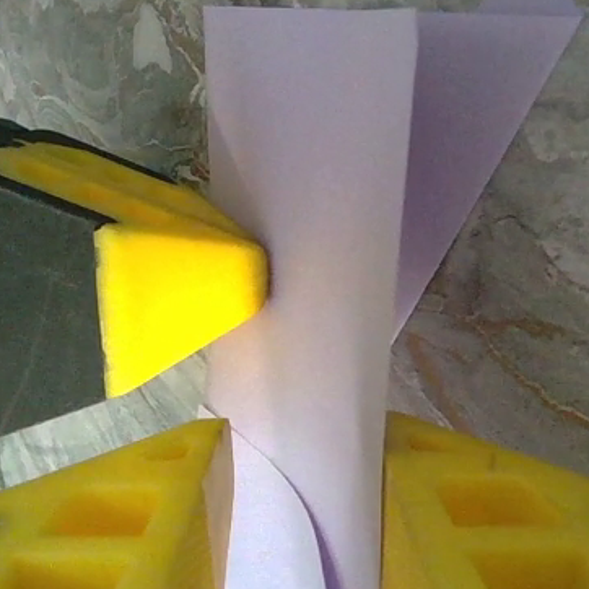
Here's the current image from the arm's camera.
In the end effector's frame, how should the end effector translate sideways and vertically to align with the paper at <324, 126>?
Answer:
0.005 meters to the right, 0.034 meters up
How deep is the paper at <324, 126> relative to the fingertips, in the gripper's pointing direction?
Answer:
approx. 0.046 meters
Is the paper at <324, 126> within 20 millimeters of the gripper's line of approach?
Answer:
no
